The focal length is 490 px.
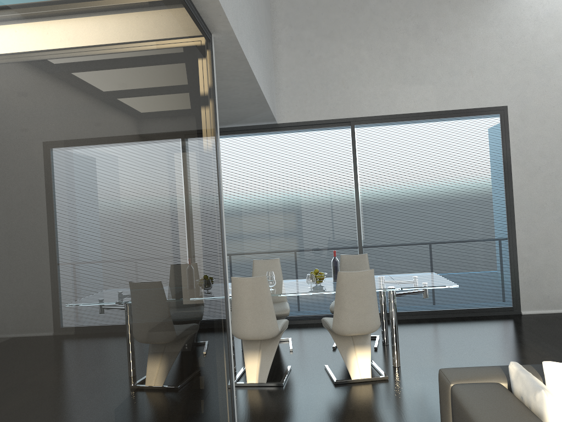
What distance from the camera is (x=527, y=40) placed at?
20.6ft

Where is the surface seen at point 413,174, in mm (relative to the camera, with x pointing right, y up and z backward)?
(1744, 480, -6405)

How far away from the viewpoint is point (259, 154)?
6.59m

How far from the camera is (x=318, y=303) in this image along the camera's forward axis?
6.50 m

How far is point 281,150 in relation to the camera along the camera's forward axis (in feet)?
21.5

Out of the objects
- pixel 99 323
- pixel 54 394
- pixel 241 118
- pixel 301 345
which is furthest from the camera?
pixel 241 118

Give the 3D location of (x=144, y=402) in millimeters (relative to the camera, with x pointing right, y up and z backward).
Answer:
(-474, -664, -1690)

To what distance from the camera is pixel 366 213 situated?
645cm

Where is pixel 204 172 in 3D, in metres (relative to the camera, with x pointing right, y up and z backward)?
(-0.44, 0.22, -2.80)

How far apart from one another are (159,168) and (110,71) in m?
0.52

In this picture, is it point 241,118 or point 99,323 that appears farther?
point 241,118

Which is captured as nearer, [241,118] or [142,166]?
[142,166]

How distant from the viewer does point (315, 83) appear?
256 inches

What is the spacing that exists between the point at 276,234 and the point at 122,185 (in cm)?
497

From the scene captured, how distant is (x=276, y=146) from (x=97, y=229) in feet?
17.2

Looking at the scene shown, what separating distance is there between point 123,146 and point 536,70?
6220 mm

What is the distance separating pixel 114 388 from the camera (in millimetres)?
1462

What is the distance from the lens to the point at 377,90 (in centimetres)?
644

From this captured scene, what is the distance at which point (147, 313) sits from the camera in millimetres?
1775

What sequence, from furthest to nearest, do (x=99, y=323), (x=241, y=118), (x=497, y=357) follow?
(x=241, y=118)
(x=497, y=357)
(x=99, y=323)

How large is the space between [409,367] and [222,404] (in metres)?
2.23

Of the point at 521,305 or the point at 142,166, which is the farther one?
the point at 521,305

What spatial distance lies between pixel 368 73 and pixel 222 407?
16.1 ft
